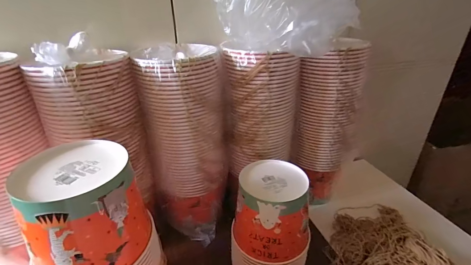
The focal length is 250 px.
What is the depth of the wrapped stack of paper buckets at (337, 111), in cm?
64.0
